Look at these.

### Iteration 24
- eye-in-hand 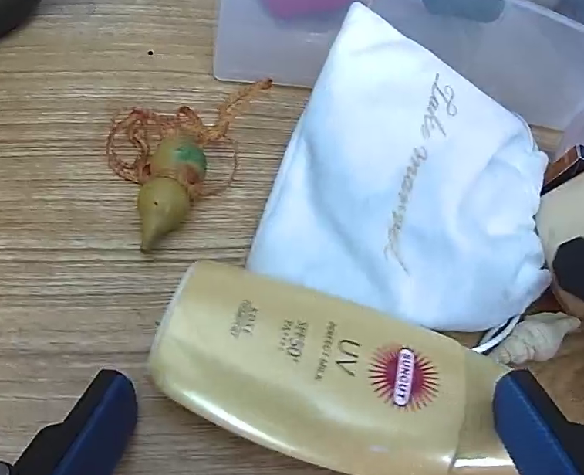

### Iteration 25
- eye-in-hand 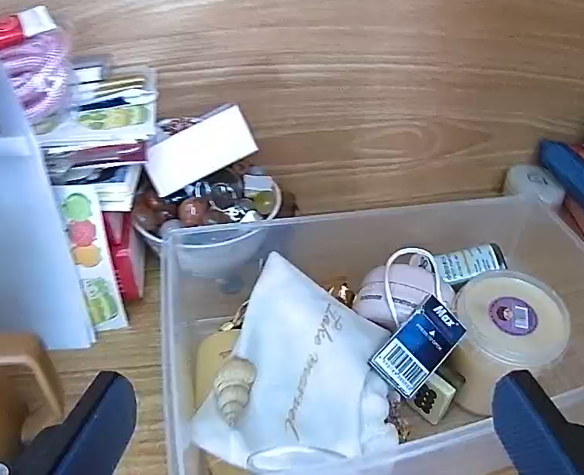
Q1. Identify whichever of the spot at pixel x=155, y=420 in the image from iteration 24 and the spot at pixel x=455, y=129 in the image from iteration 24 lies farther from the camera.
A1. spot at pixel x=455, y=129 in the image from iteration 24

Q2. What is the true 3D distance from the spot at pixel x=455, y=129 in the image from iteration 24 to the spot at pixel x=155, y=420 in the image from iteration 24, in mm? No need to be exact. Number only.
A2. 132

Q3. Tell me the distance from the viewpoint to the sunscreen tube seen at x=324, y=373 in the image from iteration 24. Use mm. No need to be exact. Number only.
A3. 105

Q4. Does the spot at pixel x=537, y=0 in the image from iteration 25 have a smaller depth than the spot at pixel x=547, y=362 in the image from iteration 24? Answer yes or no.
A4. No.

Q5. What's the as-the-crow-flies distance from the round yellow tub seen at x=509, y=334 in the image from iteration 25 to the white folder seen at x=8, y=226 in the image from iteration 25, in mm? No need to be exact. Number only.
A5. 283

